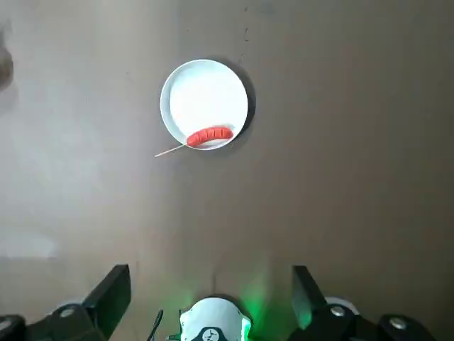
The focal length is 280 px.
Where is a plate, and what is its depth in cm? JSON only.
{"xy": [203, 95], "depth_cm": 58.4}
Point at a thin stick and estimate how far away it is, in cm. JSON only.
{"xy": [179, 147], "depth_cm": 61.8}
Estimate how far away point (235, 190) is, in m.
0.637
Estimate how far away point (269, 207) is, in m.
0.642
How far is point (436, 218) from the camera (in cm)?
62.2
